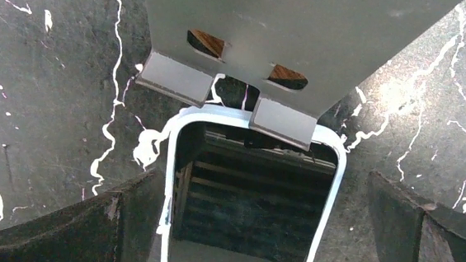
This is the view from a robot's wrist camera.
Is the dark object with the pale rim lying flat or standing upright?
Lying flat
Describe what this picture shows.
A grey stand with two flat tabs meets a dark, glossy object with a pale rounded rim on a black marble-patterned surface, with dark gripper fingertips at the lower corners.
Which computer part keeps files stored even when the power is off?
The hard drive or SSD
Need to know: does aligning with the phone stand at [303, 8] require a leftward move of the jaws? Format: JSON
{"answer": false}
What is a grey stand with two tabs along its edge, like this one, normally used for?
It is normally used to prop up a phone or tablet.
